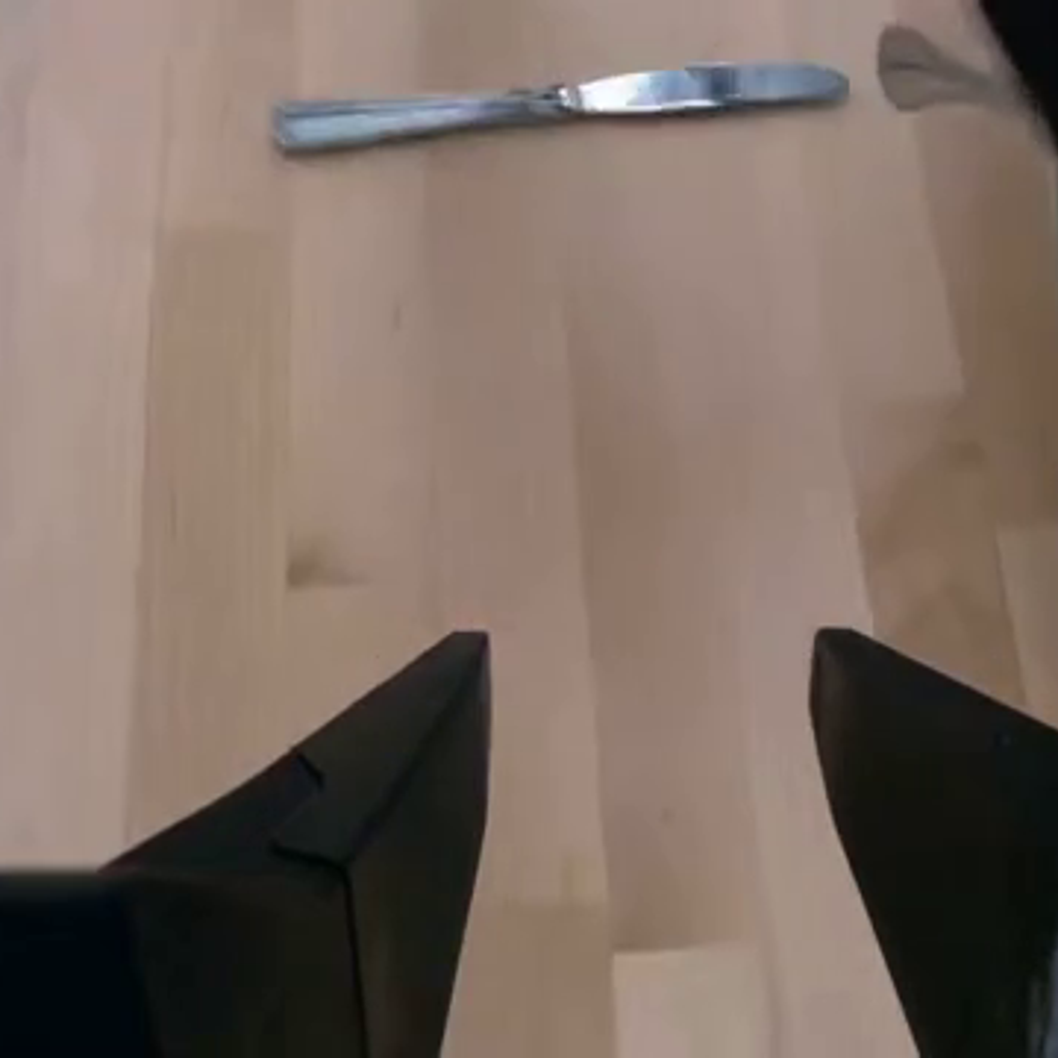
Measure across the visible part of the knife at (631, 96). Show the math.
Actual span ~ 21.6 cm
Endpoints: (273, 130), (844, 77)
Apparent span = sqrt((844 - 273)**2 + (130 - 77)**2) = 573 px
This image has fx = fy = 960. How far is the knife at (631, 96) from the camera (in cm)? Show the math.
Distance from the camera = focal length * actual span / apparent span = 960 * 21.6 / 573 = 36.2 cm
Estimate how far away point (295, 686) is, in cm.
29.5
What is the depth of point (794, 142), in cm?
35.9
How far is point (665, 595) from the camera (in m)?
0.311
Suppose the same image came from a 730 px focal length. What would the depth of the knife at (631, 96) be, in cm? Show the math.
Distance from the camera = focal length * actual span / apparent span = 730 * 21.6 / 573 = 27.5 cm
